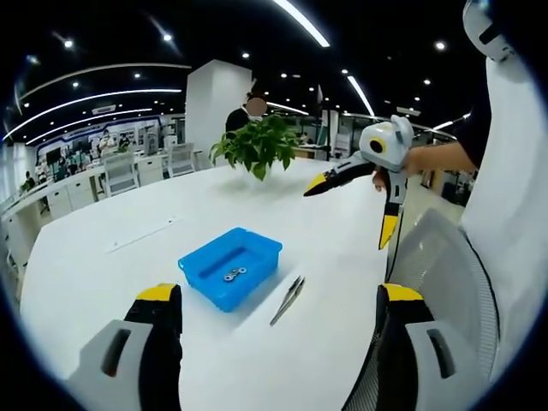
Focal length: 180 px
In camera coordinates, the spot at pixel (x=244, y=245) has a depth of 40 cm.
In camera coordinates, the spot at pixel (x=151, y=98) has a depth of 364 cm.
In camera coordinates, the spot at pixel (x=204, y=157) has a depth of 306 cm.
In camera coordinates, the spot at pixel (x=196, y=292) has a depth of 27 cm.
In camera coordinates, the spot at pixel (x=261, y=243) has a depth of 37 cm.
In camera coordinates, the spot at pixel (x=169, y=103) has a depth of 415 cm.
